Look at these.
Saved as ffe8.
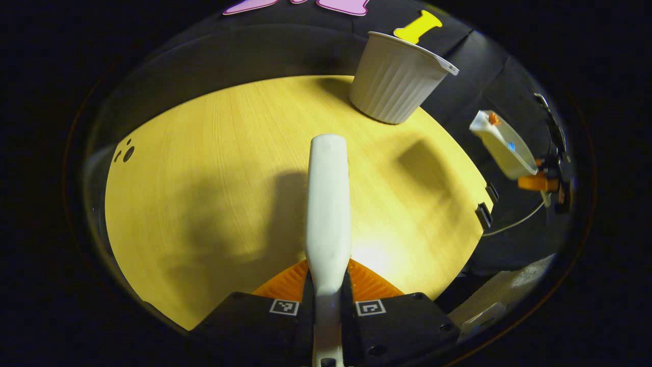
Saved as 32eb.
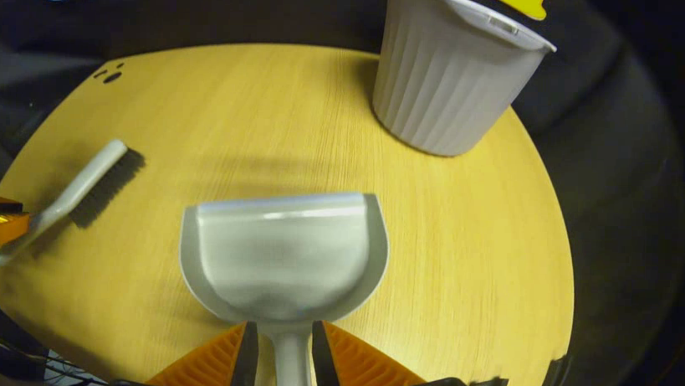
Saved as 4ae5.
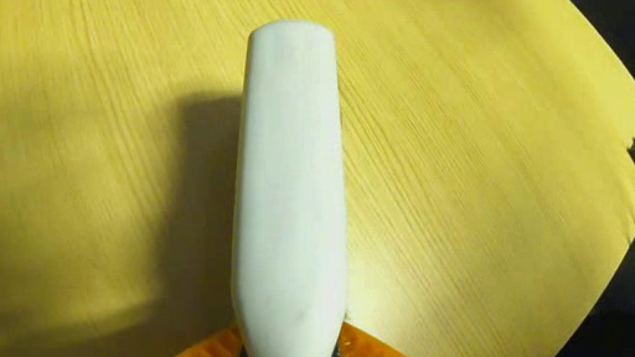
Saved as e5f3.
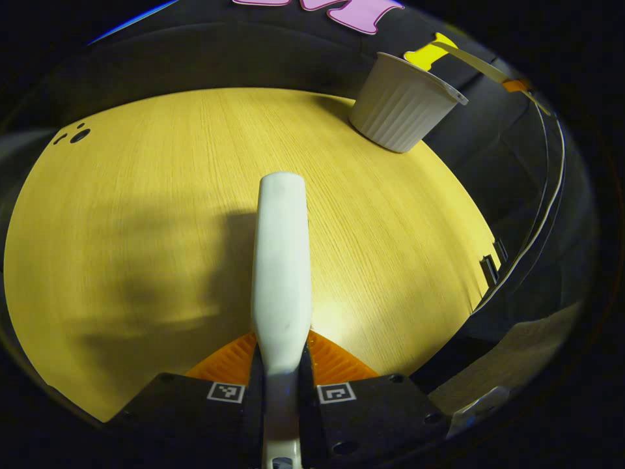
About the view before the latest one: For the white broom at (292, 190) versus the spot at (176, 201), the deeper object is the spot at (176, 201).
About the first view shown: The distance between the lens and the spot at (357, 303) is 6.6 cm.
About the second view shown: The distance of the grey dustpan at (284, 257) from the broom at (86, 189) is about 25.7 cm.
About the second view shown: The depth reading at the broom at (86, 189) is 20.6 cm.
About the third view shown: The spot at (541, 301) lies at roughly 21.1 cm from the camera.
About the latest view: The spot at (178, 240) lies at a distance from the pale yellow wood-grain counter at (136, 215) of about 5.9 cm.
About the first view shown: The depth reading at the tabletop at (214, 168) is 17.5 cm.
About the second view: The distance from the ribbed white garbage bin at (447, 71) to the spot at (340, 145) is 18.5 cm.
